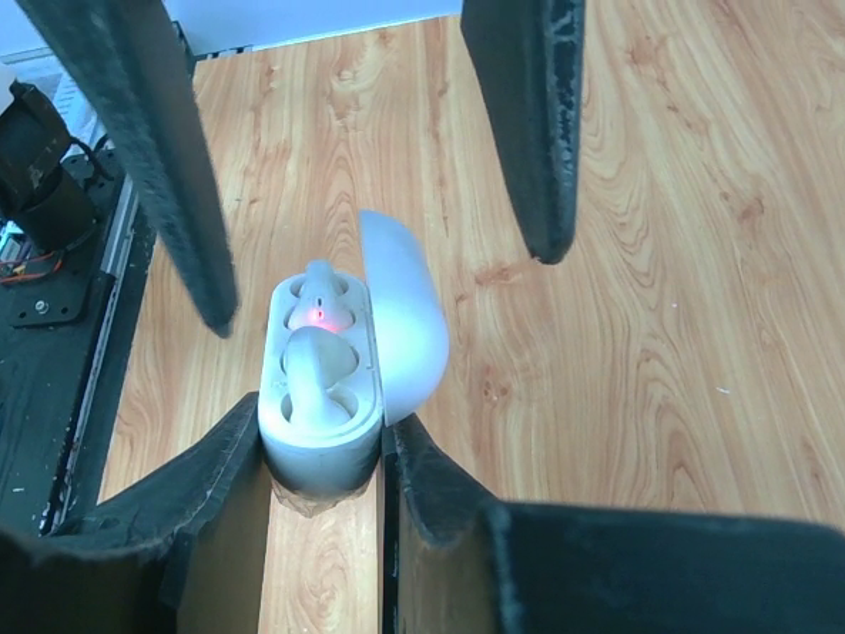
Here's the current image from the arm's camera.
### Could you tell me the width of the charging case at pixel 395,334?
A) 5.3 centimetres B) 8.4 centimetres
A

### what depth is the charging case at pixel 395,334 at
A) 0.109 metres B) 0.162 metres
A

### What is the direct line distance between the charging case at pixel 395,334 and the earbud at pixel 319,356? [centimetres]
1.6 centimetres.

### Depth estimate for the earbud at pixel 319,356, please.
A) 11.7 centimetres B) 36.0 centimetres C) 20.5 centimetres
A

